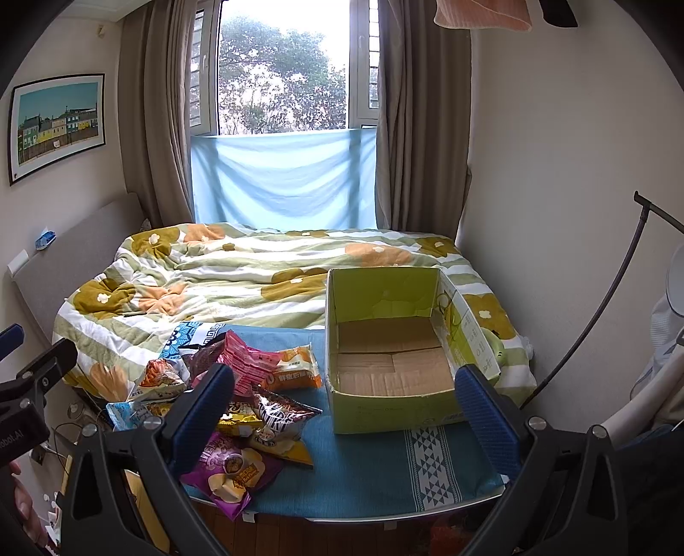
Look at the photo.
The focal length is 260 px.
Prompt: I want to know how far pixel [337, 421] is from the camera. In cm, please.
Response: The camera is 33.4 cm from pixel [337, 421].

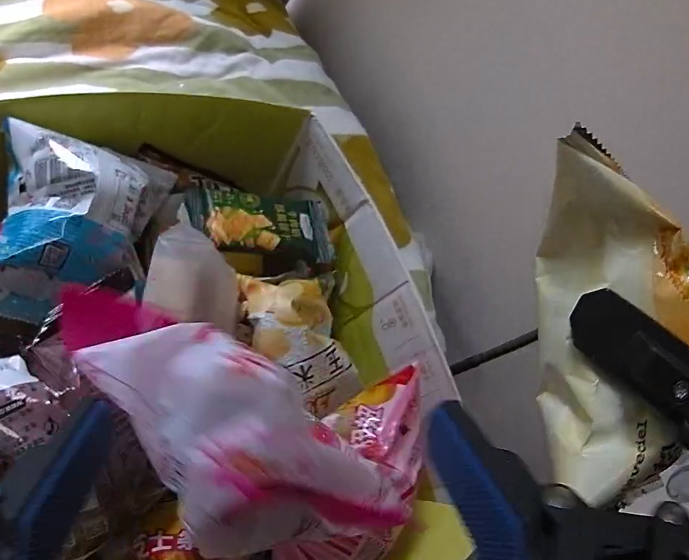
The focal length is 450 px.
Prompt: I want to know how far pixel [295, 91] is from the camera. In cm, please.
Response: The camera is 85.9 cm from pixel [295, 91].

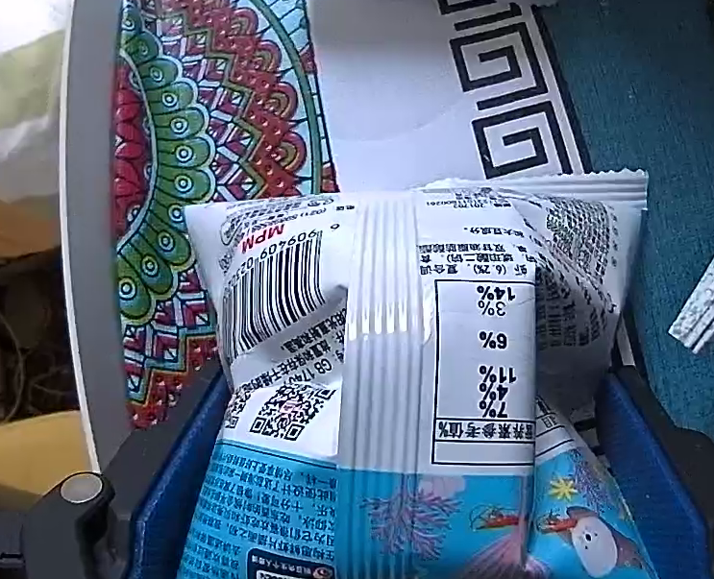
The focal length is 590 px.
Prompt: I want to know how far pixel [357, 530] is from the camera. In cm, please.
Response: The camera is 7.3 cm from pixel [357, 530].

